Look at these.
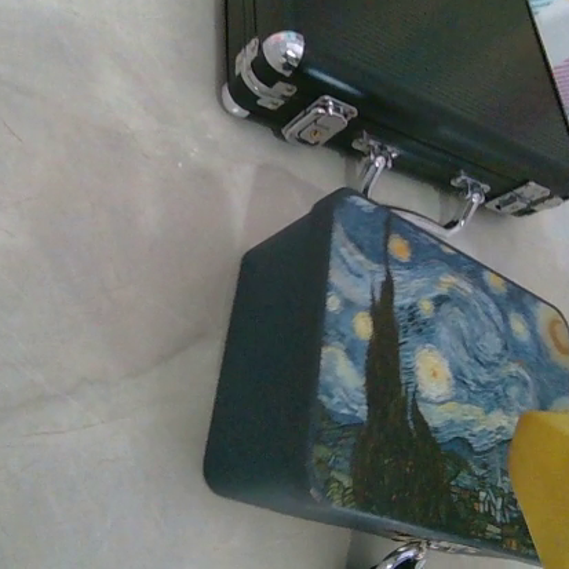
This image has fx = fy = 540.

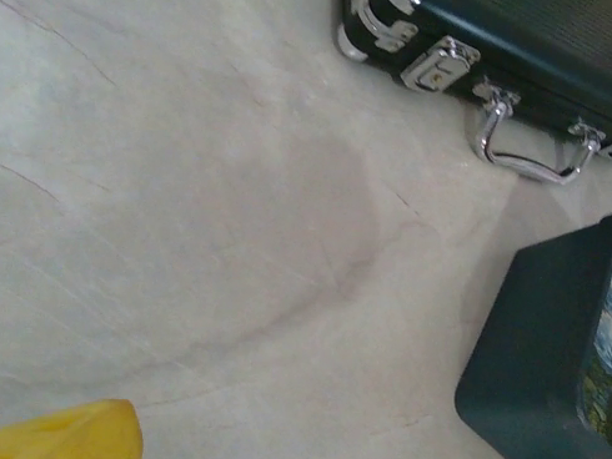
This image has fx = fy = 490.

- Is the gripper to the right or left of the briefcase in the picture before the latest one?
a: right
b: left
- b
